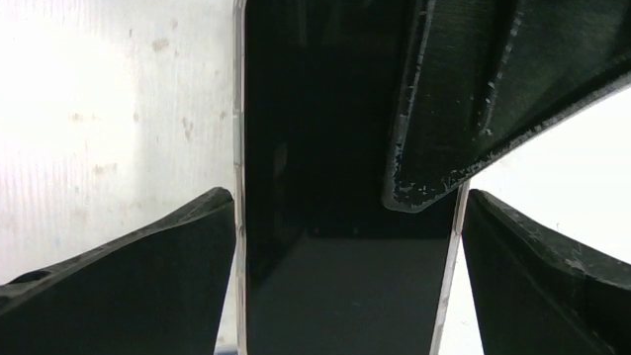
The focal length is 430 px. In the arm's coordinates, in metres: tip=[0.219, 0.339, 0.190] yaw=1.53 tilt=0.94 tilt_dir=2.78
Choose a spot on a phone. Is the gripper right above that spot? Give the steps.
Phone: at (346, 261)
Where the gripper would land: (348, 200)
Offset right in the picture ≈ -0.001 m
Offset up in the picture ≈ -0.021 m
Picture right, in the arm's axes = (cos(yaw), sin(yaw)) = (cos(1.53), sin(1.53)) = (0.041, 0.999)
Picture up, in the arm's axes = (-sin(yaw), cos(yaw)) = (-0.999, 0.041)
Move = offset right * picture right + offset up * picture up = -0.001 * (0.041, 0.999) + (-0.021) * (-0.999, 0.041) = (0.021, -0.002) m
Target = tip + move = (0.219, 0.339) + (0.021, -0.002) = (0.240, 0.337) m
Length of the move = sqrt(0.021^2 + (-0.002)^2) = 0.021 m
Lined up (within 0.02 m)? 0.021 >= 0.02, so no
